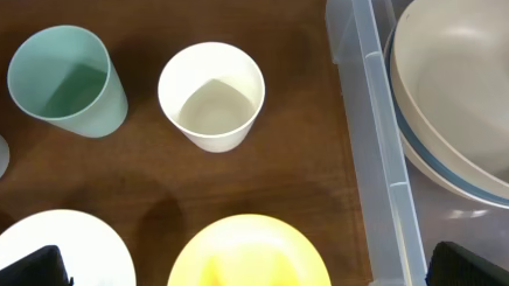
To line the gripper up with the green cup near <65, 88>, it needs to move 16.9 cm left.
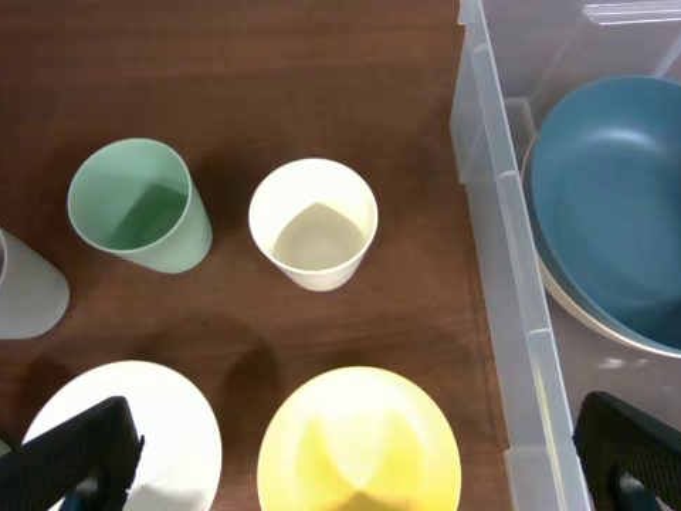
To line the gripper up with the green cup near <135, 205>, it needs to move 16.8 cm left.
